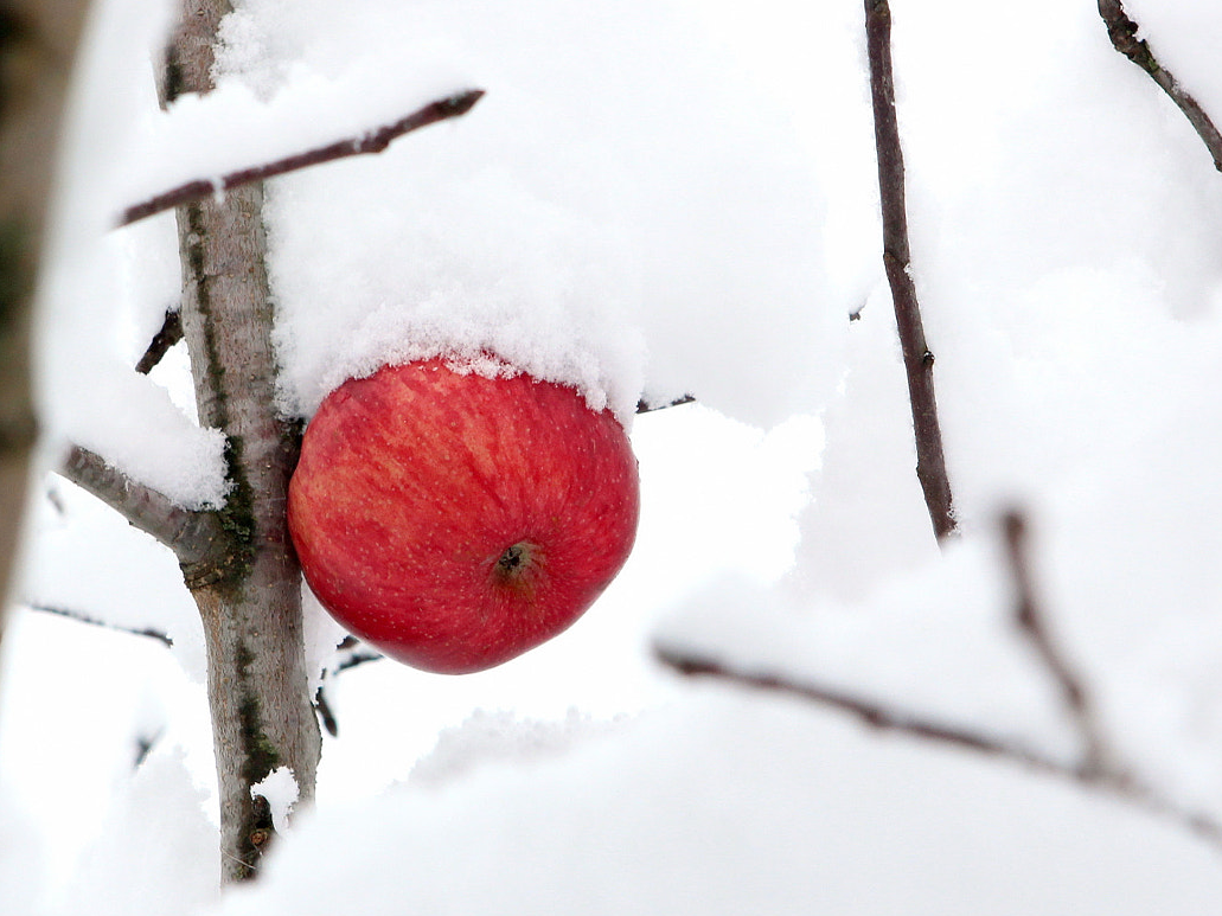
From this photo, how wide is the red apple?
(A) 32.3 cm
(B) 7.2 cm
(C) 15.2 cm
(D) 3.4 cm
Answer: B
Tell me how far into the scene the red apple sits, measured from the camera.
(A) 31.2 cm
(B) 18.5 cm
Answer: A
